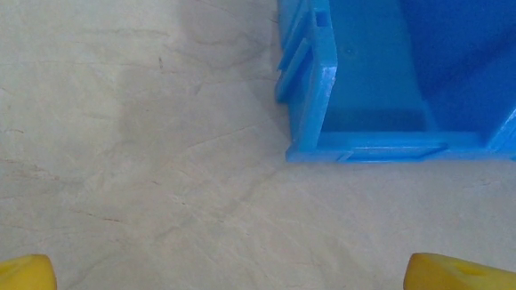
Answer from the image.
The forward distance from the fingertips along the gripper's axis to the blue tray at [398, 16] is 0.30 metres.
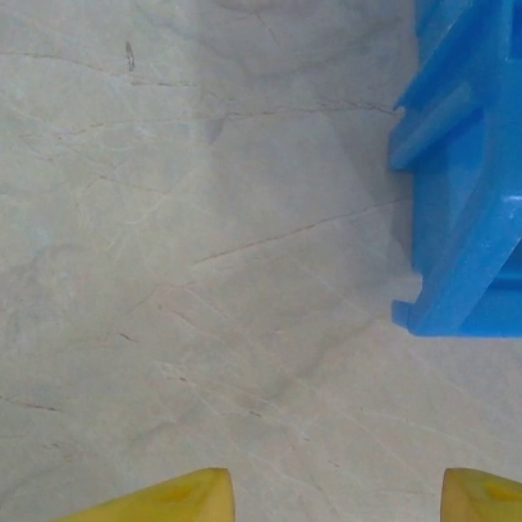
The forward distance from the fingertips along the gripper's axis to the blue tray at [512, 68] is 0.03 metres.
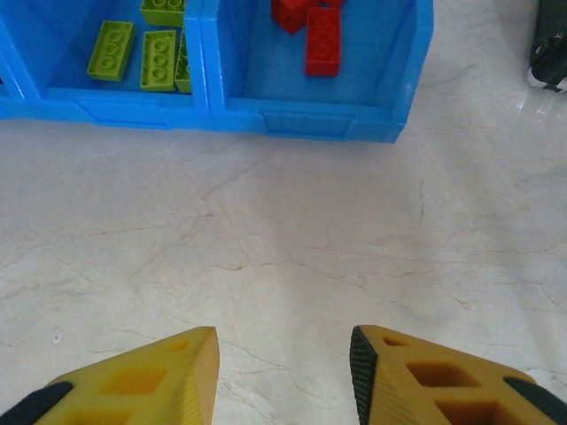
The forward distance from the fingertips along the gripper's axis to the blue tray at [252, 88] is 0.29 metres.
